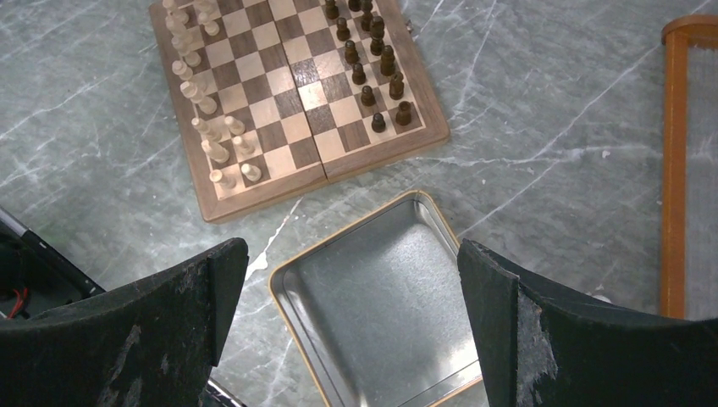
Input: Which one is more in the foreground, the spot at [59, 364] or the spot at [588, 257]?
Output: the spot at [59, 364]
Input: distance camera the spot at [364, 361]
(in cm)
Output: 38.5 cm
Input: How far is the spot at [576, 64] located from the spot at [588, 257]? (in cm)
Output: 22.5 cm
